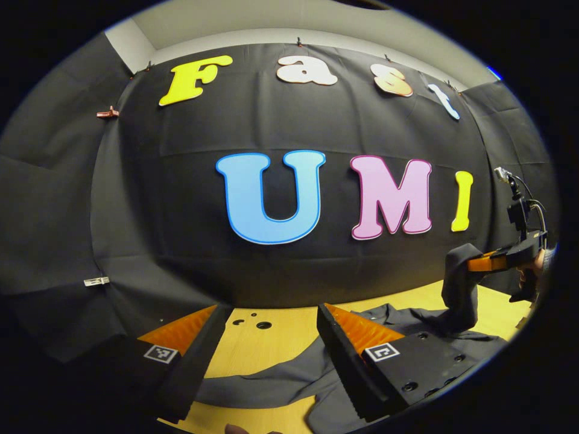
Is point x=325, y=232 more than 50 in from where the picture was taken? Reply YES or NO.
NO
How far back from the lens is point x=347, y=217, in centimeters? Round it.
Maybe 61 cm.
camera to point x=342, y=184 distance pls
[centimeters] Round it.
The camera is 59 cm from point x=342, y=184.
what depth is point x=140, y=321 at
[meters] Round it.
Around 0.44 m.
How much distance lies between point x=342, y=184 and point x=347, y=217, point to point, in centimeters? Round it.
Approximately 12 cm.
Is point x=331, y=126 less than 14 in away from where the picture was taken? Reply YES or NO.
NO
